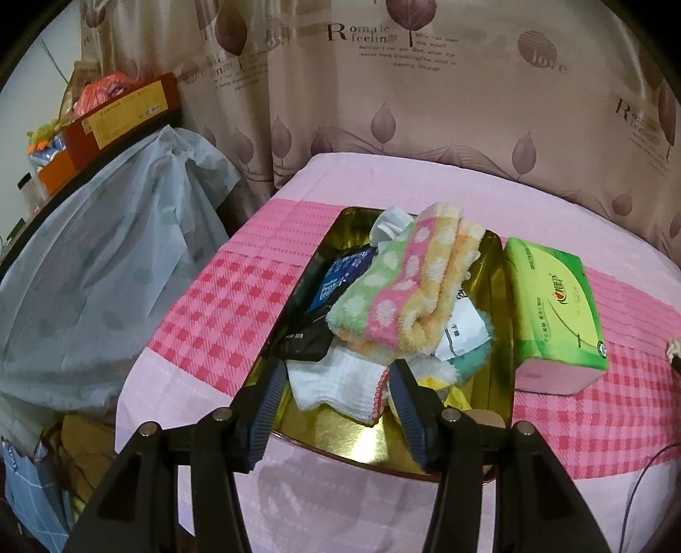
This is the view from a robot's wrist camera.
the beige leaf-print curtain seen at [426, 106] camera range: 0.371 metres
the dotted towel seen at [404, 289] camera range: 0.158 metres
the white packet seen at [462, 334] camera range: 0.173 metres
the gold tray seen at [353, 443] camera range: 0.169 metres
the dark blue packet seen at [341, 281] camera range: 0.218 metres
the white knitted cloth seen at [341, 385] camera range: 0.169 metres
